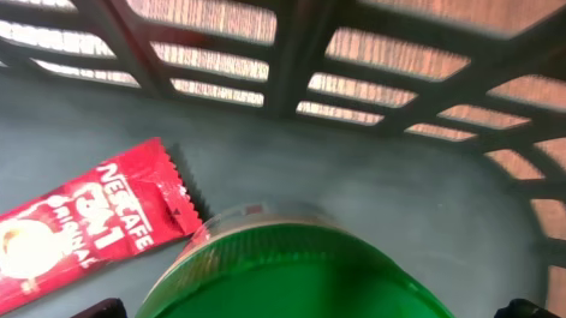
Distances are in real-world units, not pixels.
1. How far is the spot at pixel (466,209) from the spot at pixel (290,108)? Reply in plain English.
7.5 cm or so.
2. If I'm looking through this camera, how far away is the spot at pixel (290,108)? Reply in plain English.
It's roughly 12.0 cm from the lens.
3. Range to the spot at pixel (213,125)? Reply in plain English.
13.4 cm or so.
4. Which of the spot at pixel (108,87) and the spot at pixel (174,73) is at the front, depth-wise? Reply in plain English.
That would be the spot at pixel (174,73).
5. Let me know the depth of the spot at pixel (18,199). Reply in plain English.
Close to 13.5 cm.
6. Checking: how far is the spot at pixel (466,209) from my camera right now? Reply in plain English.
Approximately 13.7 cm.
7. Let me check the distance from the spot at pixel (108,87) to the spot at pixel (174,73). Reply in plain English.
approx 3.4 cm
